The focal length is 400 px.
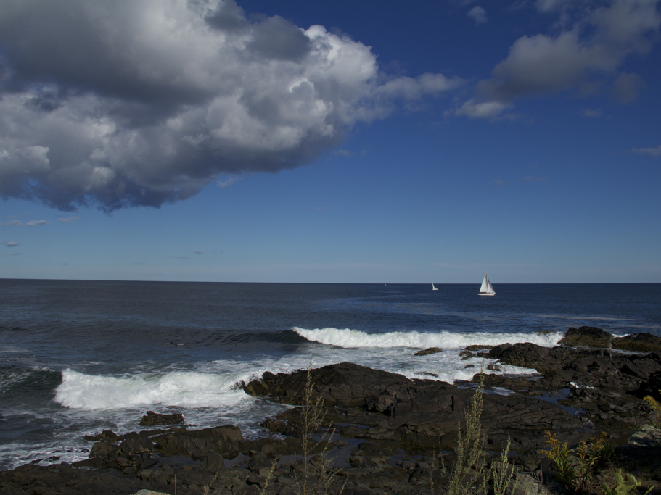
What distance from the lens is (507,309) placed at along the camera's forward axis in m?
66.4

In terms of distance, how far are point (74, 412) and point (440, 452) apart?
13.2 meters

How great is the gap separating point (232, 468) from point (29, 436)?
24.5 feet

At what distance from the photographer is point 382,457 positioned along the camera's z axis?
10.9 m

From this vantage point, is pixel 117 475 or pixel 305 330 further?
pixel 305 330

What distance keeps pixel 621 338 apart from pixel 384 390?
959 inches

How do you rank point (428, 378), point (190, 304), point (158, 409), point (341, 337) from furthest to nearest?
point (190, 304) → point (341, 337) → point (428, 378) → point (158, 409)

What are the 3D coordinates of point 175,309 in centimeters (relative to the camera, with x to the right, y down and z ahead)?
(-2348, 959, 6168)

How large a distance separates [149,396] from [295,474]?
9.52 metres

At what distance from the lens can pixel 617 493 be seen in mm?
6349

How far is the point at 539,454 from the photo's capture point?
417 inches

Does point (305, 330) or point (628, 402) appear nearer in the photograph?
point (628, 402)

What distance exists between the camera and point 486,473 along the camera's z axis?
9.00 metres

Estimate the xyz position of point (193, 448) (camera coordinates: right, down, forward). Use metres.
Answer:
(-3.87, 5.70, 11.45)

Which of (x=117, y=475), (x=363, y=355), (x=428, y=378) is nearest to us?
(x=117, y=475)

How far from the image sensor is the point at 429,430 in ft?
40.7

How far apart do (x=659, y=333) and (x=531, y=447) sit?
37.7 m

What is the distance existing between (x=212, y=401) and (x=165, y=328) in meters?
26.6

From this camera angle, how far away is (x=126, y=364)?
23237mm

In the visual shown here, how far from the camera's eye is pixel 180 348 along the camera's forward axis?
96.7ft

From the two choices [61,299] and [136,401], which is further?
[61,299]

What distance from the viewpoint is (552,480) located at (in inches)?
336

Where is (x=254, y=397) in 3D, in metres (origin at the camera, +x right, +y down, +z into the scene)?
(-3.19, 6.34, 16.95)
